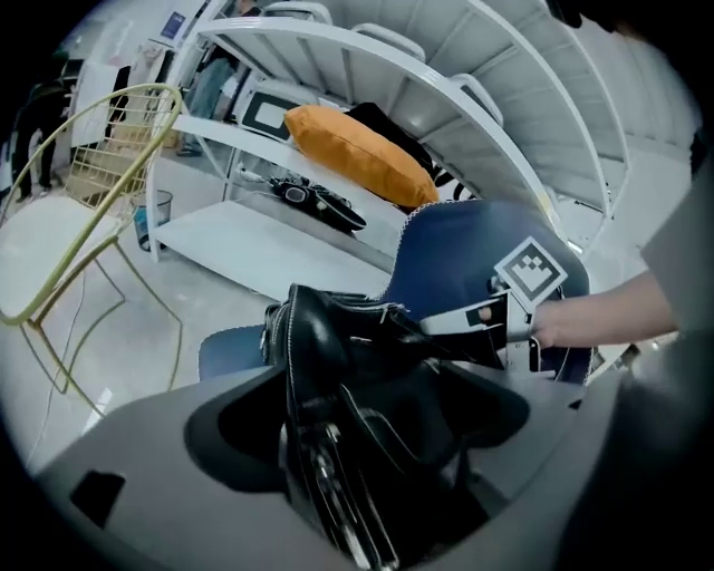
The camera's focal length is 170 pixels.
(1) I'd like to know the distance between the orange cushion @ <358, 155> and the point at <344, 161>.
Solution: roughly 3.5 cm
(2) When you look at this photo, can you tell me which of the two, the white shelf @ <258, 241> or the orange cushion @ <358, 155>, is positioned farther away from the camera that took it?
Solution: the white shelf
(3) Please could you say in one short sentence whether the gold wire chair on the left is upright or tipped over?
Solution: The gold wire chair is standing upright.
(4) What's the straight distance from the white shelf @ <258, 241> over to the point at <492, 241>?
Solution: roughly 100.3 cm
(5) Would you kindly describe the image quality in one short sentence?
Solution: The image is a slightly soft fisheye view with dark corners.
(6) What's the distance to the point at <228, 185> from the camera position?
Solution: roughly 89.3 cm
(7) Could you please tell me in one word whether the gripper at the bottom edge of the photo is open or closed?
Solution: Open
